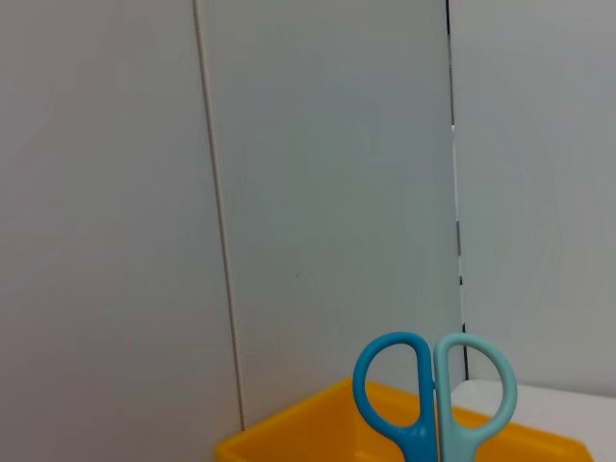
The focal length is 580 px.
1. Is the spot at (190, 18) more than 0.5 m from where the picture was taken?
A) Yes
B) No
B
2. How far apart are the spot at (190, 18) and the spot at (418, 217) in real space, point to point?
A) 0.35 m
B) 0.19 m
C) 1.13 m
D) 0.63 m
A
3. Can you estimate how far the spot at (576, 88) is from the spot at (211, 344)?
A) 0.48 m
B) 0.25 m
A
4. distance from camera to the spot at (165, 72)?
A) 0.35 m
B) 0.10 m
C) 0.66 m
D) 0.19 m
A
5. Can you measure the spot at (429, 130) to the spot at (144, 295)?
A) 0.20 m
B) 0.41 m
B
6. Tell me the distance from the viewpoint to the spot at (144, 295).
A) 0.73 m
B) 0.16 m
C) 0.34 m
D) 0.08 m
C
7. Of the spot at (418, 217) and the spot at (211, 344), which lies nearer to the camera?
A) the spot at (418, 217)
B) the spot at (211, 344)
B
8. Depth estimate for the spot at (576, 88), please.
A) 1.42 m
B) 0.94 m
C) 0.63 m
C
